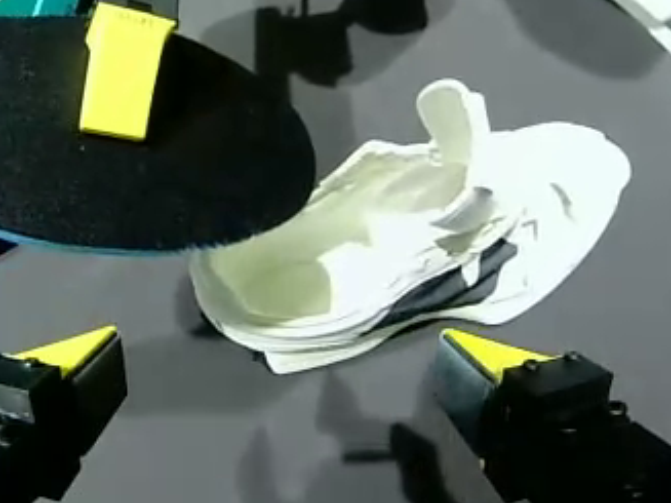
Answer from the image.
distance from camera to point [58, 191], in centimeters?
10.1 cm, roughly.
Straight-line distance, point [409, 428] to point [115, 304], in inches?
Around 10.3 in.
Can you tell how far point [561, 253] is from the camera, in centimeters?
It's about 25.1 cm away.
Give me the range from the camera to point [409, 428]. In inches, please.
That's 10.7 in.
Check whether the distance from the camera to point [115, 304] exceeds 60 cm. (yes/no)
No
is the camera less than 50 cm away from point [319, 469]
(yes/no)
Yes
